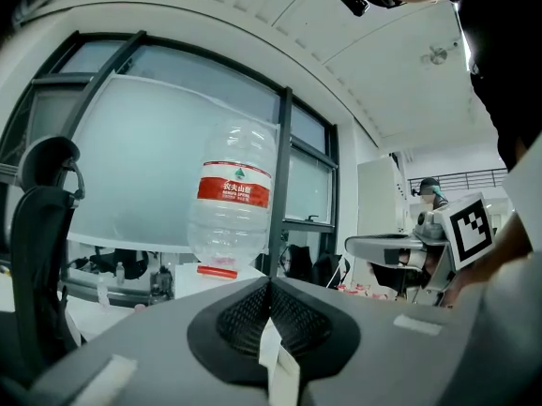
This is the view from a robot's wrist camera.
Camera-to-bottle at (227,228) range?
Approx. 320 mm.

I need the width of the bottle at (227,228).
Approx. 185 mm.

